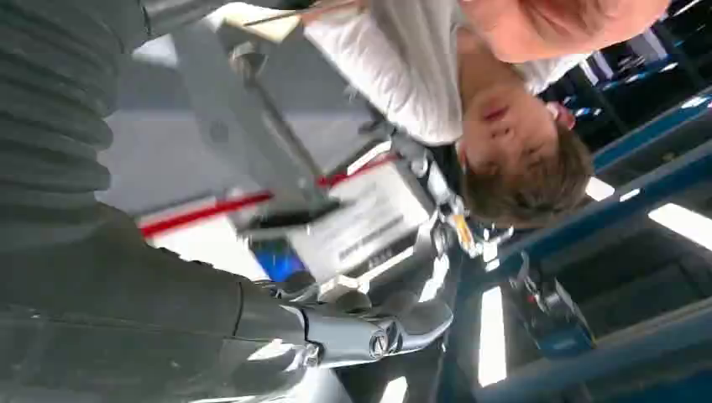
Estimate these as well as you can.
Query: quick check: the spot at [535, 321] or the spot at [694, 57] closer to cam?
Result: spot at [535, 321]
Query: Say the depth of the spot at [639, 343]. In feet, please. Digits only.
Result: 5.8
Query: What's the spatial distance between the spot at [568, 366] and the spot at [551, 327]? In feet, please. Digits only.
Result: 0.7
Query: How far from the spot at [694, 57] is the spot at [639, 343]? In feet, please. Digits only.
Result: 11.9
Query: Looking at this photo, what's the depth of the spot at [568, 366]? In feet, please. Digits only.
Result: 6.3
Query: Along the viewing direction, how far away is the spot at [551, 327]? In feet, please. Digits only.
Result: 6.6
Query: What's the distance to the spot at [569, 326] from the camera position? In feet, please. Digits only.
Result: 6.4
